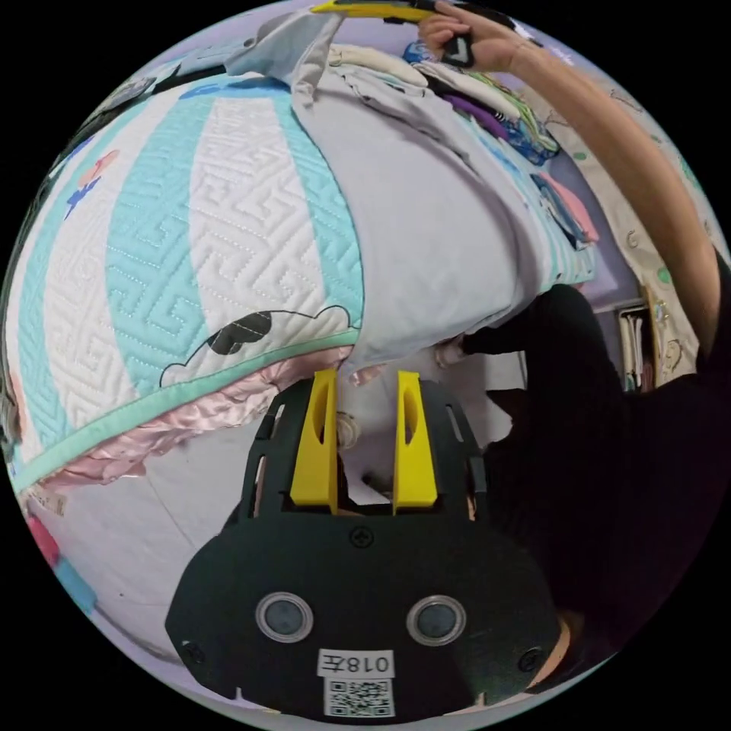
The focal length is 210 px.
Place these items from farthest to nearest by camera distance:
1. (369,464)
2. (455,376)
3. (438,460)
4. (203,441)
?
1. (455,376)
2. (369,464)
3. (203,441)
4. (438,460)

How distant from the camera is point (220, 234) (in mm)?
105

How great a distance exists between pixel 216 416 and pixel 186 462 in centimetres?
65.7

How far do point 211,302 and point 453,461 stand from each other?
0.159m

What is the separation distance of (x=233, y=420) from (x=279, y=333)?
147 mm

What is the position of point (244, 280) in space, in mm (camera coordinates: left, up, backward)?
(81, 60, -120)

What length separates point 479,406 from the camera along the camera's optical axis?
103.1 centimetres

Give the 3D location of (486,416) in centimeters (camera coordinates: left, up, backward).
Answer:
(-64.3, -24.7, -104.8)

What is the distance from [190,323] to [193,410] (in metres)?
0.096

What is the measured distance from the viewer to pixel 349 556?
4.2 cm

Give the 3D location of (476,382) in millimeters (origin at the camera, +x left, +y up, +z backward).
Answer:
(-562, -58, -1029)

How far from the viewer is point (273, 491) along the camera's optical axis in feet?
0.203

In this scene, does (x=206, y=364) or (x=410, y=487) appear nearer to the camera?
(x=410, y=487)

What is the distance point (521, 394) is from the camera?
44.3cm

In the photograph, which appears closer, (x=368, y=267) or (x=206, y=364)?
(x=206, y=364)

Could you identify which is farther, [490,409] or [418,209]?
[490,409]

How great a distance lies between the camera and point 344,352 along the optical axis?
0.215m

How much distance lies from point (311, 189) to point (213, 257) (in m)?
0.094

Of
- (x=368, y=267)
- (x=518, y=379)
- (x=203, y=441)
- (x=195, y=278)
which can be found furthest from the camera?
(x=518, y=379)

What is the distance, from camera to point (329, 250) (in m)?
0.145

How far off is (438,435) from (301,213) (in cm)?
17.0

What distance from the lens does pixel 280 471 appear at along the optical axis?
68 mm

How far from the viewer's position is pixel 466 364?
39.58 inches
